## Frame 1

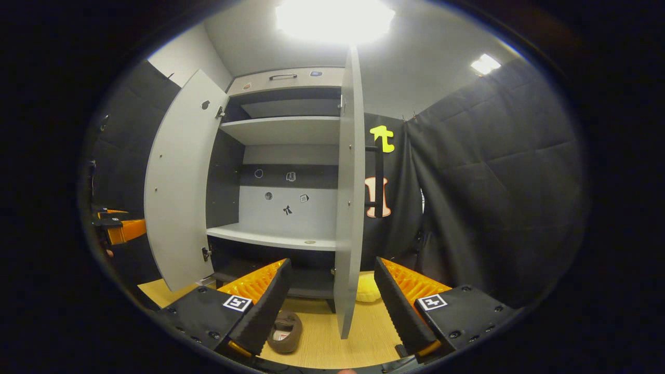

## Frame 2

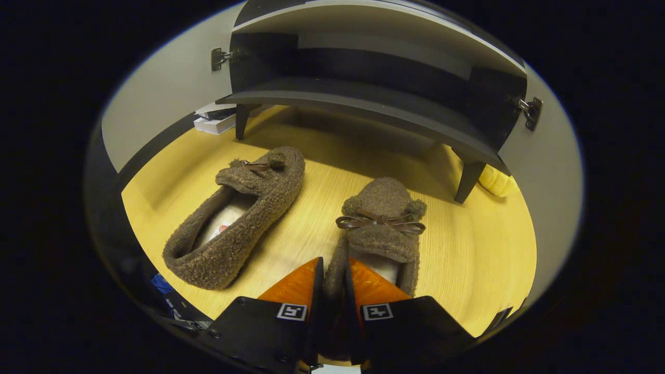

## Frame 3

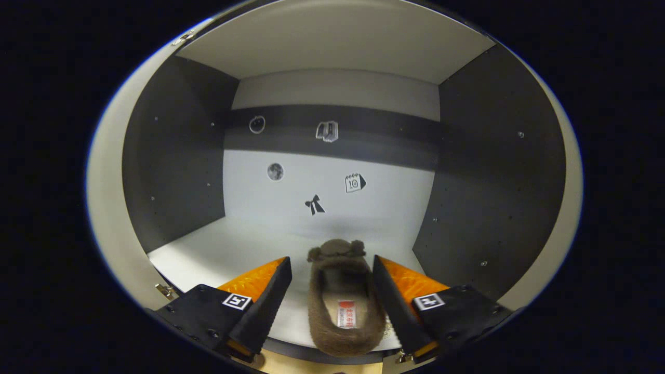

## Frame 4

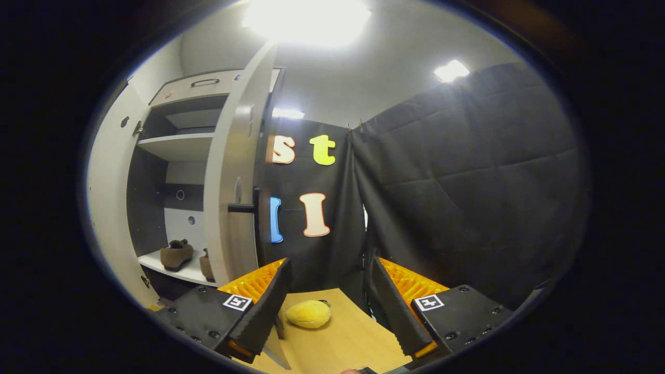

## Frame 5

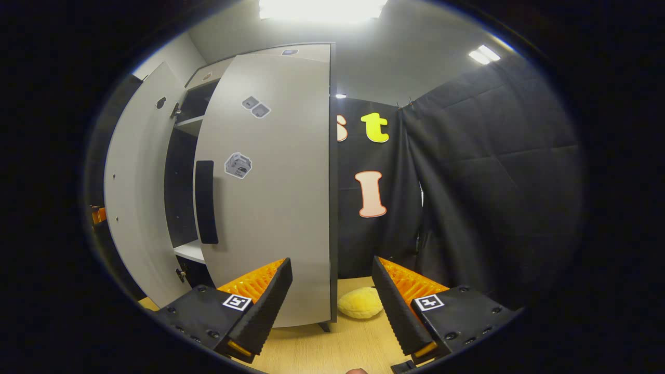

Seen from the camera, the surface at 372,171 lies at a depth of 103 centimeters.
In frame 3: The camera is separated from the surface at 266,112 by 31 centimeters.
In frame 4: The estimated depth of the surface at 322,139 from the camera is 123 centimeters.
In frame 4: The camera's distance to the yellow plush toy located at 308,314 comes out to 45 centimeters.
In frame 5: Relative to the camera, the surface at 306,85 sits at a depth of 29 centimeters.
